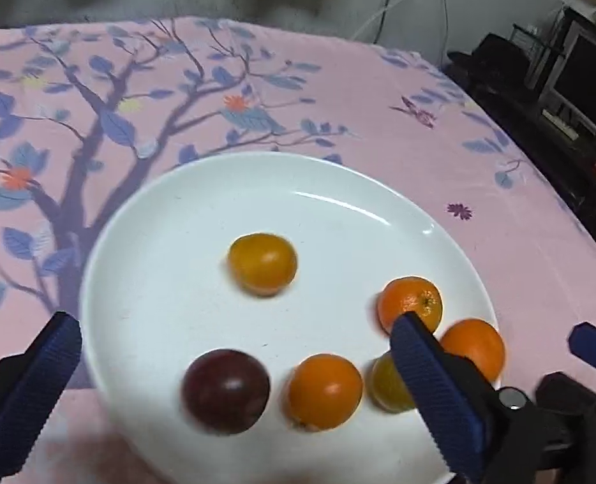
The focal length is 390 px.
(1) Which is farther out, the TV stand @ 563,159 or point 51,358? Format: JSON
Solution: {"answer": "TV stand @ 563,159"}
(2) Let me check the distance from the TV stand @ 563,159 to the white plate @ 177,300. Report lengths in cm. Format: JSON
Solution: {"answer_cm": 108.0}
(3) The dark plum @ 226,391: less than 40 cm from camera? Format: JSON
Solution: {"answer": true}
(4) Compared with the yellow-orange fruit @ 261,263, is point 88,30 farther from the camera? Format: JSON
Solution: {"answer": true}
